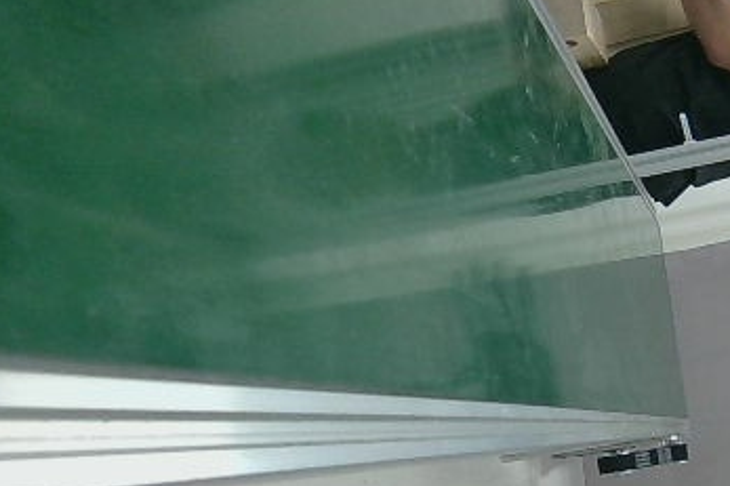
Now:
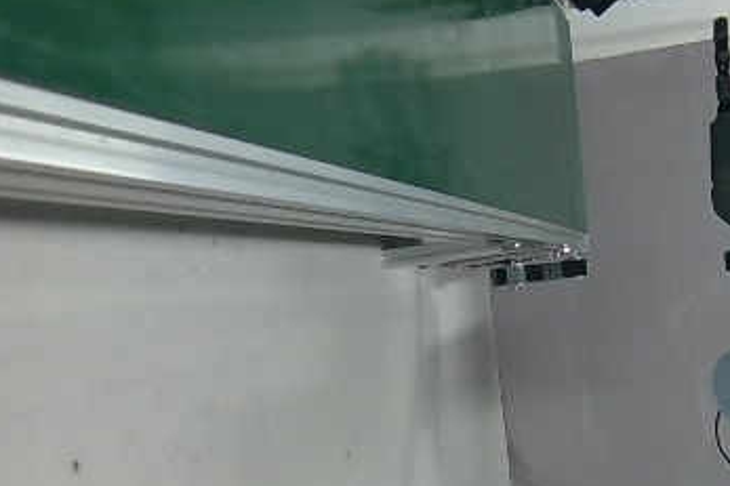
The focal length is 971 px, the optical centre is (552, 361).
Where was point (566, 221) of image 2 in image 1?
[671, 411]
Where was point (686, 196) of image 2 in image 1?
out of view
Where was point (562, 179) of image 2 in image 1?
[668, 372]
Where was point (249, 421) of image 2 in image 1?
out of view
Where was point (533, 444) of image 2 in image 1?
out of view
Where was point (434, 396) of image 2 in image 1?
out of view
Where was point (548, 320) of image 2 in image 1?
out of view
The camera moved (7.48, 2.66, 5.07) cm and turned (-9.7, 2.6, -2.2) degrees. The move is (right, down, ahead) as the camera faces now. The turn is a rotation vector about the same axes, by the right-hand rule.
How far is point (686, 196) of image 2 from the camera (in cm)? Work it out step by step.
Match in image 1: out of view, so can't triangulate
Estimated depth: about 141.9 cm
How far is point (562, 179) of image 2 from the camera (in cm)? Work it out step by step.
Match in image 1: (668, 372)
Lens distortion: small
With the camera's turn undone = (668, 372) rotated by (9.7, -2.6, 2.2) degrees = (627, 210)
Disparity in x = 627 - 562 = 65 px
Pixels from centre = 627 - 552 = 75 px
Depth = (focal length * move right - pixels from centre * move ahead) / disparity = (971 * 7.48 - 75 * 5.07) / 65 = (7263.08 - 380.25) / 65 = 6882.83 / 65 = 105.9 cm
